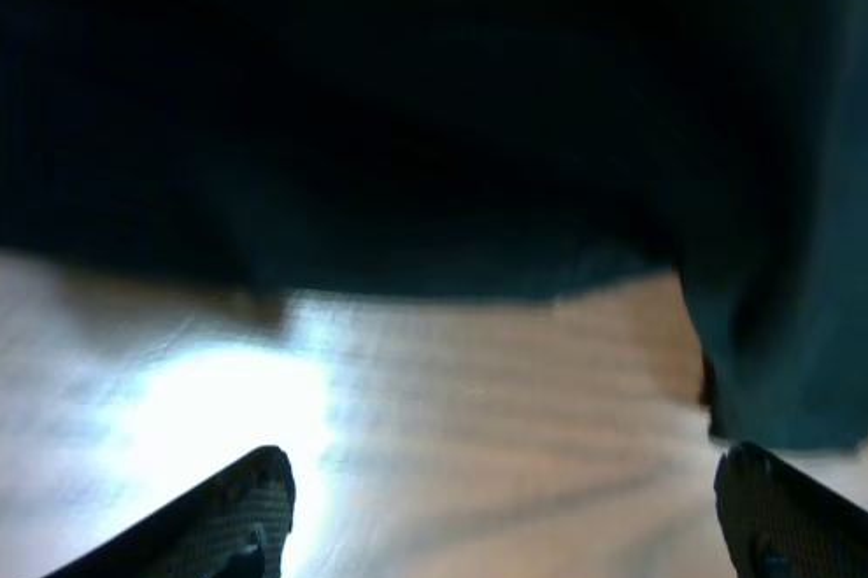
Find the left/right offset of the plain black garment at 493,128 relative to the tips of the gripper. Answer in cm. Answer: From here, 0.2 centimetres to the left.
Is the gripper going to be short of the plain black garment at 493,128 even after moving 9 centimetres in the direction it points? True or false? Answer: False.
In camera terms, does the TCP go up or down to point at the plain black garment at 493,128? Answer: Up from the camera's view.
